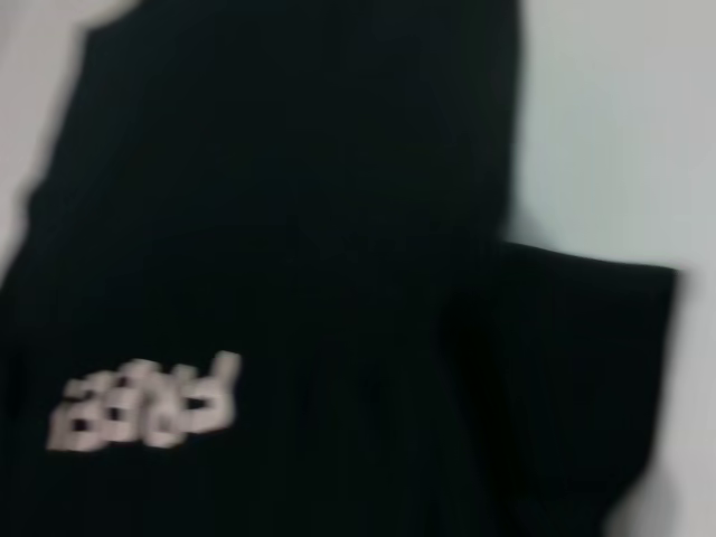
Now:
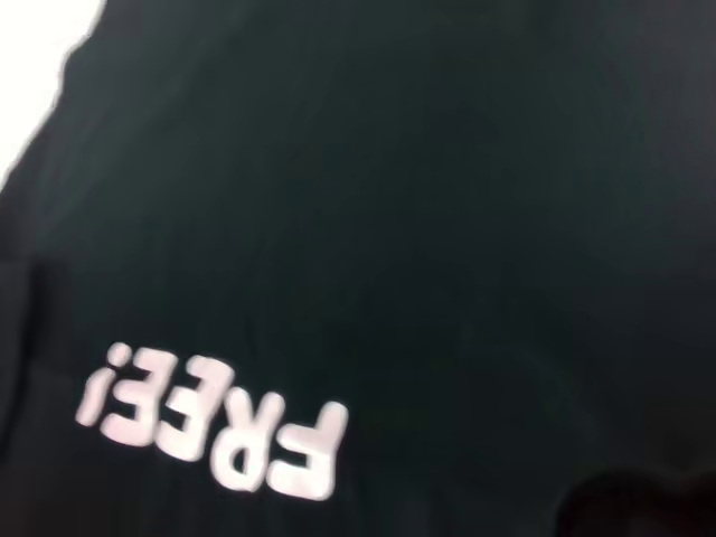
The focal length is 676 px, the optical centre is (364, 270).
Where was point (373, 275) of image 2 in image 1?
[237, 247]
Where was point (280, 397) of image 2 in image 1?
[185, 365]
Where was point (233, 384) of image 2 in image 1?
[151, 371]
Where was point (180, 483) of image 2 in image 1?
[126, 460]
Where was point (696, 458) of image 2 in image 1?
[463, 276]
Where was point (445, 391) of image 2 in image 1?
[297, 306]
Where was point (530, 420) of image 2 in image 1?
[355, 300]
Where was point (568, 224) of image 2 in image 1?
[359, 152]
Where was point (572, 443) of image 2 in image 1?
[384, 304]
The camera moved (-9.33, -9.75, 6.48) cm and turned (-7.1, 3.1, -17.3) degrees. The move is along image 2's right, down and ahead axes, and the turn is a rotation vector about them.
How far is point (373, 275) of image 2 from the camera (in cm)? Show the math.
Match in image 1: (237, 247)
Lens distortion: small
Without the rotation = (237, 247) rotated by (7.1, -3.1, 17.3) degrees = (223, 119)
Shift in y = 119 - 275 = -156 px
Pixels from centre = 119 - 270 = -151 px
Depth = (focal length * move down - pixels from centre * move ahead) / shift = (676 * (-9.75) - (-151) * 6.48) / (-156) = (-6591 - (-978.48)) / (-156) = -5612.52 / (-156) = 36.0 cm
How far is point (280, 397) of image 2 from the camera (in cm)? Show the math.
Match in image 1: (185, 365)
Lens distortion: small
Without the rotation = (185, 365) rotated by (7.1, -3.1, 17.3) degrees = (139, 219)
Shift in y = 219 - 397 = -178 px
Pixels from centre = 219 - 270 = -51 px
Depth = (focal length * move down - pixels from centre * move ahead) / shift = (676 * (-9.75) - (-51) * 6.48) / (-178) = (-6591 - (-330.48)) / (-178) = -6260.52 / (-178) = 35.2 cm
